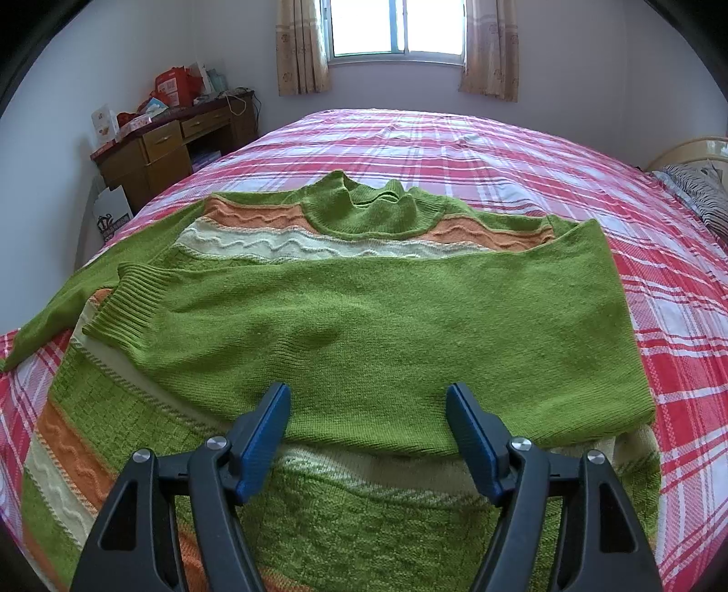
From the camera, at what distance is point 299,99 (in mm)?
1530

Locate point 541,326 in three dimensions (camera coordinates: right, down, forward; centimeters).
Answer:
(9.6, 0.8, 13.3)

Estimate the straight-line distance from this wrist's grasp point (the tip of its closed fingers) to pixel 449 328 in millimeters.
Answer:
52

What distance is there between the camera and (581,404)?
0.094 meters

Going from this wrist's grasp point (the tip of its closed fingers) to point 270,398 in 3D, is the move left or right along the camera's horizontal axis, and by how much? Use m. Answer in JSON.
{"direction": "left", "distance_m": 0.037}

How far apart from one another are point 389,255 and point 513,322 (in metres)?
0.092

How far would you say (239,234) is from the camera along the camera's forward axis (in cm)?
21.7

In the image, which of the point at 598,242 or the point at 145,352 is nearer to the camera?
the point at 145,352

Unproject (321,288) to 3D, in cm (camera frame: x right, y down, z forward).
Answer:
(-2.6, -1.4, 16.1)

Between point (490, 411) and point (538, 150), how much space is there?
0.672m

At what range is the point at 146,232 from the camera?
225 millimetres

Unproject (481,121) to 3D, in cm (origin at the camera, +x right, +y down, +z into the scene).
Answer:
(40.8, -68.1, 76.2)

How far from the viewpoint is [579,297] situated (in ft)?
0.441

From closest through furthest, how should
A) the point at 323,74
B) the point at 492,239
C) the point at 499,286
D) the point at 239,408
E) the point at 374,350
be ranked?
the point at 239,408
the point at 374,350
the point at 499,286
the point at 492,239
the point at 323,74

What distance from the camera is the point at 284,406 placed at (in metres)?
0.101

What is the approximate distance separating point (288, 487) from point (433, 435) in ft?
0.194

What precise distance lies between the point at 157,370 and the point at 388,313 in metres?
0.132

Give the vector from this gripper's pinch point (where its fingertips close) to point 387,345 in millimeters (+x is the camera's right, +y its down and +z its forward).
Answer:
(9, -21, 2)

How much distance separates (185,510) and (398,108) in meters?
2.040

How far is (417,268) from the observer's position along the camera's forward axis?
17.2 cm

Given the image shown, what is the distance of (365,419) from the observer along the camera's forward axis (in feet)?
0.341

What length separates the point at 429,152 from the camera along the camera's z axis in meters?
0.383

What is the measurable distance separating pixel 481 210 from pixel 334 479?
254 millimetres

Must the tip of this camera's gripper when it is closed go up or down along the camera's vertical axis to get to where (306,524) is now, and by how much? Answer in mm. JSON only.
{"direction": "down", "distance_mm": 37}

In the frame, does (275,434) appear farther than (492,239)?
No

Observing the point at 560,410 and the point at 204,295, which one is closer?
the point at 560,410

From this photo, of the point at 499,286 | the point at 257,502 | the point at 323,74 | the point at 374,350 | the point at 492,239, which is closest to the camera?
the point at 257,502
